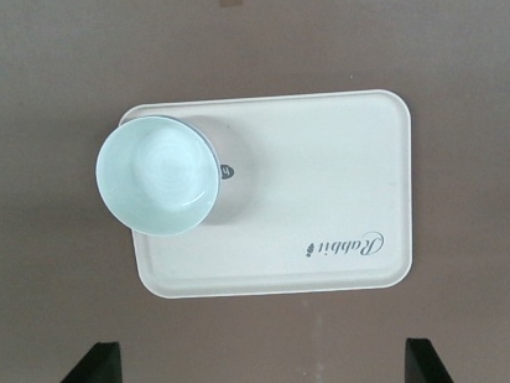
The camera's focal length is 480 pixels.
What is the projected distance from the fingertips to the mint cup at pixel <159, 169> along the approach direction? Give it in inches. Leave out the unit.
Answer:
13.3
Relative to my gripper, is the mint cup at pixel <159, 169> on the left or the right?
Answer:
left
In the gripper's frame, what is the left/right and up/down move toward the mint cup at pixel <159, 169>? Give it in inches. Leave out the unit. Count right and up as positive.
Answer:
[-5.2, 1.2]
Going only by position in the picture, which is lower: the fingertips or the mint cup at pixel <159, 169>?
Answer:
the fingertips
